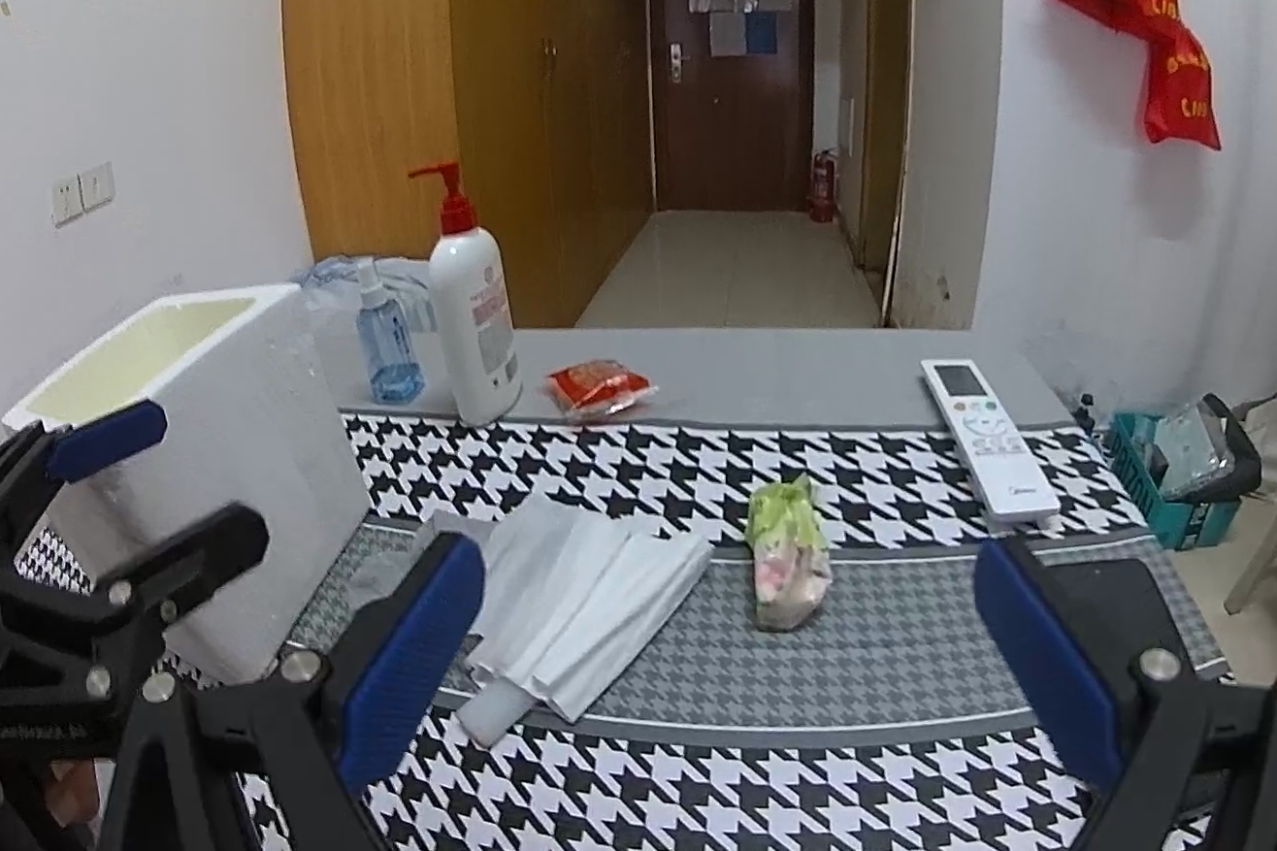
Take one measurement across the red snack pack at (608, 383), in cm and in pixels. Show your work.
Actual span: about 6.8 cm
Edges: (556, 402), (637, 373)
Span in the image = sqrt((637 - 556)^2 + (402 - 373)^2) = 86 px
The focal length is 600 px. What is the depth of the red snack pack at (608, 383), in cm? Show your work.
Depth = focal length * actual span / span in the image = 600 * 6.8 / 86 = 47.4 cm
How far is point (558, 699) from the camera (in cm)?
22.5
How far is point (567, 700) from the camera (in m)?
0.227
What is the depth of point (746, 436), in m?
0.424
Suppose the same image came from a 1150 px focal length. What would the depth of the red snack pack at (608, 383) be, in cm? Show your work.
Depth = focal length * actual span / span in the image = 1150 * 6.8 / 86 = 90.9 cm
